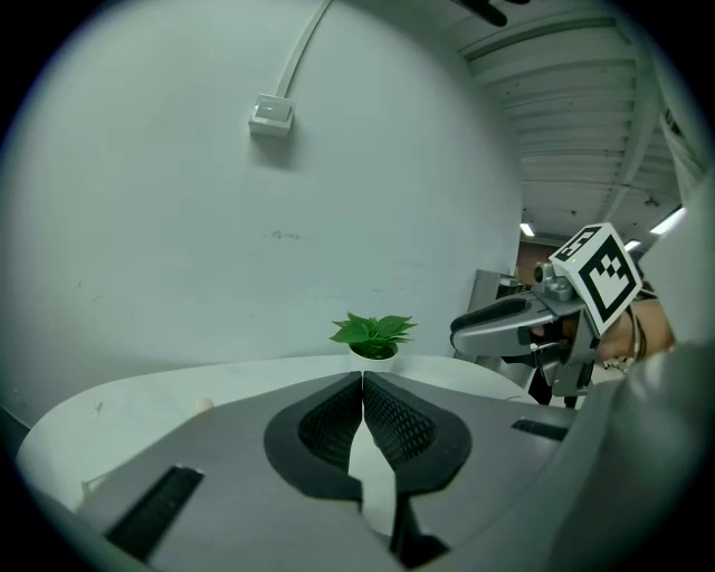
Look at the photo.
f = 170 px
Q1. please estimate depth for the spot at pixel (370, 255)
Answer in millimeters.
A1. It's roughly 472 mm from the lens.

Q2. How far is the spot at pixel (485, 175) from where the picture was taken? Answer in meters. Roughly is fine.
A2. Maybe 0.70 m.

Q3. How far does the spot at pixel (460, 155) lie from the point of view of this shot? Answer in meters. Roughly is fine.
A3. Close to 0.57 m.

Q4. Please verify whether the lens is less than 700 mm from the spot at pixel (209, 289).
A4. Yes

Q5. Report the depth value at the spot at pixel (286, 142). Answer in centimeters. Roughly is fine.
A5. Its depth is about 29 cm.

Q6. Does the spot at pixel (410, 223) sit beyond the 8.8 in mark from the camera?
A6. Yes

